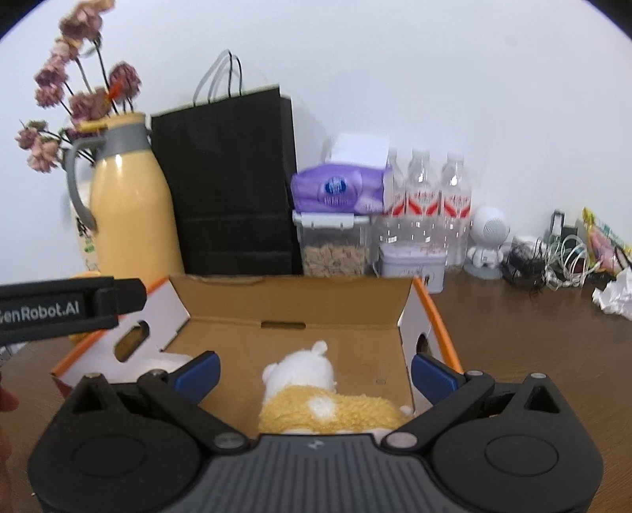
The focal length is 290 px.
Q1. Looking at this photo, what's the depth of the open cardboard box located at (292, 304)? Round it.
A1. 0.37 m

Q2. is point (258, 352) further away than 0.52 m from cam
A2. No

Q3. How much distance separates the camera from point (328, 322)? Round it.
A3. 0.37 m

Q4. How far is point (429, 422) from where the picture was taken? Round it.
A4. 0.06 m

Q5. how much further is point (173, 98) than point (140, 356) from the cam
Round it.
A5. 0.19 m

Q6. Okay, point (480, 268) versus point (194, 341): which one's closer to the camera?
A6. Point (194, 341)

